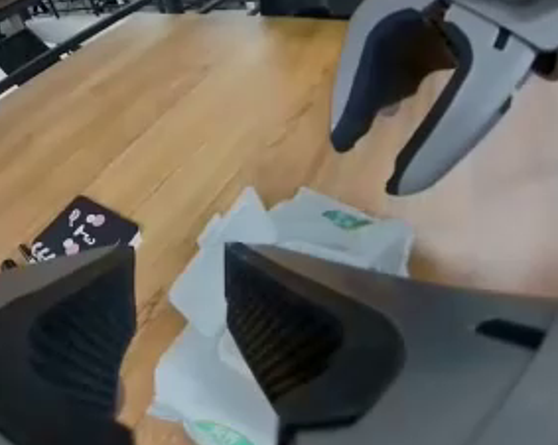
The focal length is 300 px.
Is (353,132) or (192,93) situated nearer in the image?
(353,132)

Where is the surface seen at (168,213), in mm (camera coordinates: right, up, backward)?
(-112, 5, -301)

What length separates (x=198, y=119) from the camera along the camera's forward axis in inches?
14.89

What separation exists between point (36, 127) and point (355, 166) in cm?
51.3

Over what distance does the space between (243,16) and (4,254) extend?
2.198 ft

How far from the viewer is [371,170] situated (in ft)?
1.06

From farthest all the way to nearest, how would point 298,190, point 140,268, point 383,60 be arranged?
1. point 298,190
2. point 140,268
3. point 383,60

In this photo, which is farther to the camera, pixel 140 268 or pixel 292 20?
pixel 292 20

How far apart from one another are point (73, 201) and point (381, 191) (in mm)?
333

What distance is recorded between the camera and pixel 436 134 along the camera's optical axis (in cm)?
14.5

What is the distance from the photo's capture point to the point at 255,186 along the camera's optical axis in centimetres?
31.8

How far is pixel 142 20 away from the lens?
2.122 ft

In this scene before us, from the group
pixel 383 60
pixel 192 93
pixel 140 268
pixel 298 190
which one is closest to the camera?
pixel 383 60

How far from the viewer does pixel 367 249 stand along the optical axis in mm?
241

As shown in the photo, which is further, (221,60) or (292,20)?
(292,20)

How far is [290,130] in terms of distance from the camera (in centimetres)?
35.9

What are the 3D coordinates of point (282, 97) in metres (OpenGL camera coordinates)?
(0.012, 0.170, -0.396)

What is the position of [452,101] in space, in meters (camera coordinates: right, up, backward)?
(0.087, 0.051, -0.136)

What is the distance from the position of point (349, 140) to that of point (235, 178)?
0.16 m

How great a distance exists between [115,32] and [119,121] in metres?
0.48

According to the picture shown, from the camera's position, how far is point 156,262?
0.27 metres

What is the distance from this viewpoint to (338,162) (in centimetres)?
33.0

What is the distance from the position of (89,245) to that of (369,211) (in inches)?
10.74
